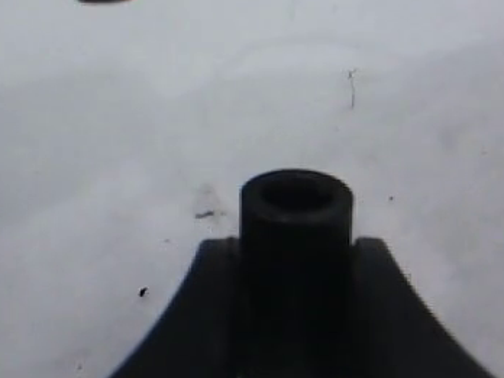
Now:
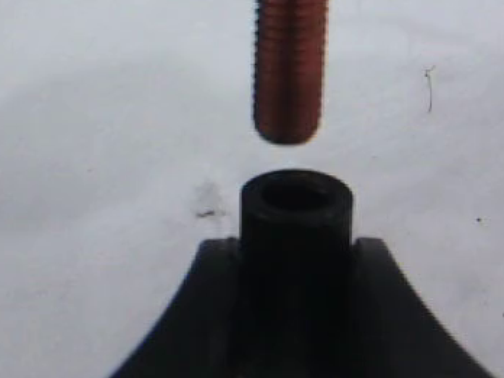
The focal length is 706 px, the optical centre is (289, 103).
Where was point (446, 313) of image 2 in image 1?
hidden
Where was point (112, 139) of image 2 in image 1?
[58, 142]
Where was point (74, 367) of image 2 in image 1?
[23, 344]
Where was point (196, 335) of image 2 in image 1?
on the gripper
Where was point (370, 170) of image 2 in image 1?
[297, 160]
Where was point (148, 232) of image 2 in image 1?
[93, 223]
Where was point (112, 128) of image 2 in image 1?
[58, 132]
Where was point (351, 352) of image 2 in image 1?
on the gripper
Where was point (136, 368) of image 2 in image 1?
on the gripper
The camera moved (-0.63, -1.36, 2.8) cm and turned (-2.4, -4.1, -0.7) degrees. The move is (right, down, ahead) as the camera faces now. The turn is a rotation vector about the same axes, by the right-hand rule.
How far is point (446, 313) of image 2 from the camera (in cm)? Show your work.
Same point in image 1: hidden, so can't triangulate
Estimated depth ≈ 21.4 cm
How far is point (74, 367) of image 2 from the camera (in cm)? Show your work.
Same point in image 1: (23, 344)
Lens distortion: small
With the camera's turn undone = (23, 344) rotated by (2.4, 4.1, 0.7) degrees = (80, 303)
Parallax in y = 303 − 367 = -64 px
Pixels from centre = 303 − 103 = 200 px
Depth = (focal length × move down − pixels from centre × move ahead) ÷ parallax = (706 × (-1.36) − 200 × 2.8) ÷ (-64) = (-960.16 − 560) ÷ (-64) = -1520.16 ÷ (-64) = 23.8 cm
